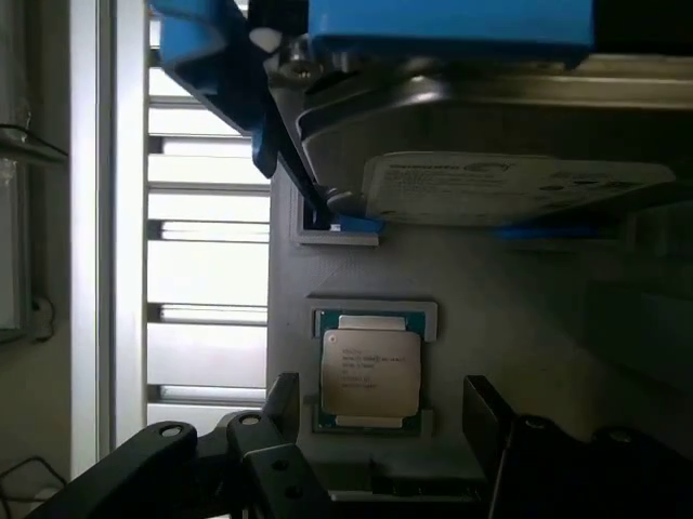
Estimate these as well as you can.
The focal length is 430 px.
What distance separates the hard drive at x=509, y=183 from the cpu at x=370, y=374? (Unit: millimeters) Leave out the unit. -> 113
Let me know the depth of the hard drive at x=509, y=183. (Unit: millimeters) Leave out the unit. -> 93
What's the z-distance of the spot at pixel x=409, y=231 from the camera? (Unit: millimeters) Leave out the unit. -> 193
Between the spot at pixel x=135, y=424 and the spot at pixel x=31, y=305, how far is it? (Unit: millimeters) Leave out the unit. -> 991
How far from the spot at pixel x=125, y=394 is the spot at pixel x=361, y=116? (Unit: millimeters) Leave out the unit. -> 205
Camera distance of the spot at pixel x=125, y=394? (Unit: millimeters) Leave out the unit. -> 207
Distance from camera to the spot at pixel x=361, y=116: does it exceed 40 mm? -> Yes.
